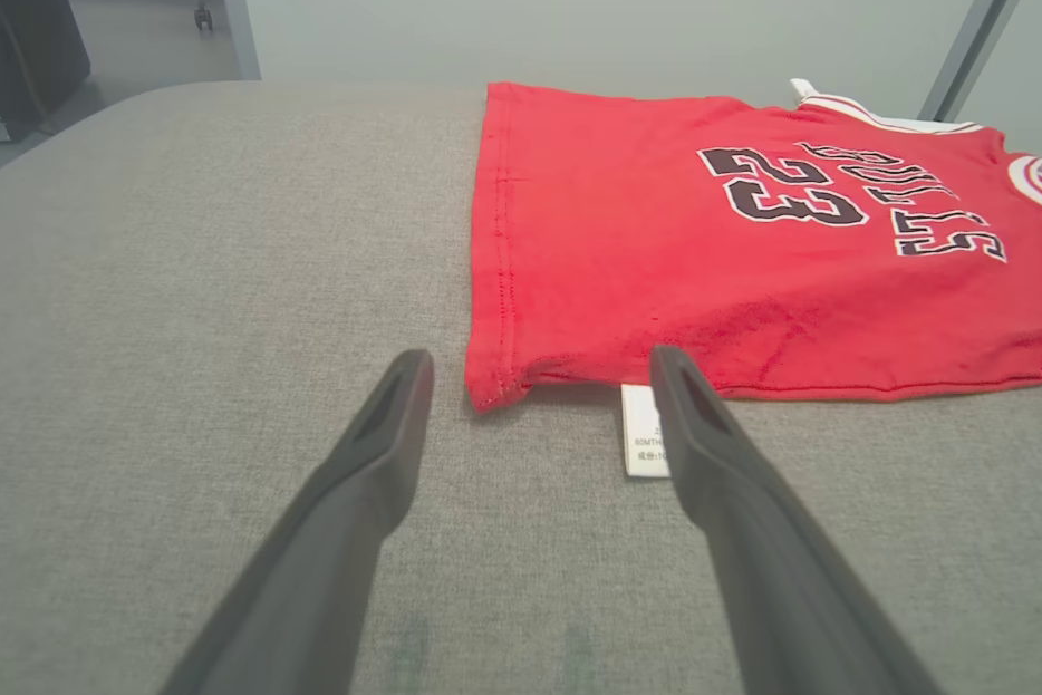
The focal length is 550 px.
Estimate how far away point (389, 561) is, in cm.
16.6
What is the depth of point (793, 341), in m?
0.231
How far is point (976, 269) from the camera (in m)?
0.277
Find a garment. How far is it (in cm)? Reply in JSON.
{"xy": [870, 259], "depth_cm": 27.6}
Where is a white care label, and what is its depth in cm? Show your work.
Pixel: (647, 465)
Edges: (640, 385), (648, 477)
Span in pixels = sqrt((648 - 640)**2 + (477 - 385)**2) = 92 px
True span ~ 3.1 cm
Depth = focal length * true span / span in pixels = 550 * 3.1 / 92 = 18.5 cm
